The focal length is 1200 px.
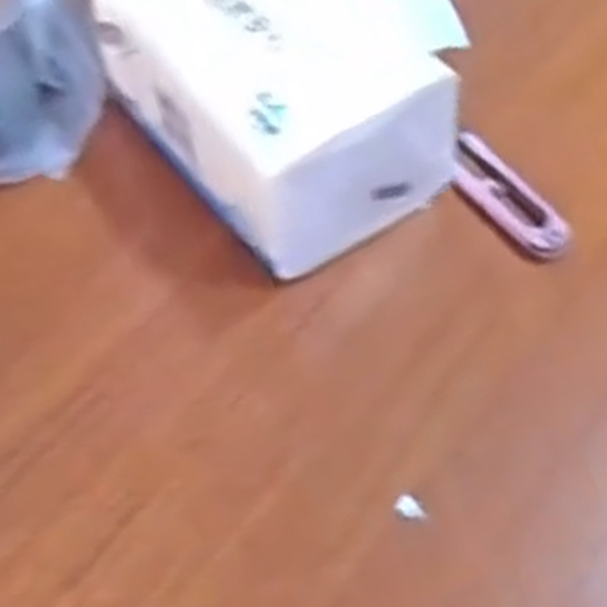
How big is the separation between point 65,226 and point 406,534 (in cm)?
18.7

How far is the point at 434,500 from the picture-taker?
0.42 m

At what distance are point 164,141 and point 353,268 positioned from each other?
0.09m

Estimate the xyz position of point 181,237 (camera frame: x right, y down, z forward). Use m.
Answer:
(-0.048, -0.026, 0.479)

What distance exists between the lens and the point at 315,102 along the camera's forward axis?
42.7 centimetres

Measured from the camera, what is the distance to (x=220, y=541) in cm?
41.5

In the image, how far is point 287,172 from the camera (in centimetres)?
42.4

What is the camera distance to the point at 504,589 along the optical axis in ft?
1.32

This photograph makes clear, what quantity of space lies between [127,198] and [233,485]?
0.444 ft

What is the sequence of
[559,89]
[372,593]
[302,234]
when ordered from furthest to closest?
[559,89] > [302,234] > [372,593]

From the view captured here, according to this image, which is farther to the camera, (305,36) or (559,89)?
(559,89)

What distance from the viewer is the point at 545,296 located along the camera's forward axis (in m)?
0.46

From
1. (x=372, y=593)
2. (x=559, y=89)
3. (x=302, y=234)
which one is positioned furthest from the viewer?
(x=559, y=89)

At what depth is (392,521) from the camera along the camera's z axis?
1.362ft

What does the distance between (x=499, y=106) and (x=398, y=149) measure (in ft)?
0.29

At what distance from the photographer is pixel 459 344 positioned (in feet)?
1.48

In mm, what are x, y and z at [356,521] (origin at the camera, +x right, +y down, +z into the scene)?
(19, 75, 416)

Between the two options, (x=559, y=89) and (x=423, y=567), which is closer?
(x=423, y=567)

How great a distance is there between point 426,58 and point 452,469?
15.2cm

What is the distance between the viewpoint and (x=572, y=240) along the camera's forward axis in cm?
47.3

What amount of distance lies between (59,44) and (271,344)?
15.3 cm

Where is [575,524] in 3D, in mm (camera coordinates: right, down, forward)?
(94, 76, 414)

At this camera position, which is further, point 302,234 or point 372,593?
point 302,234
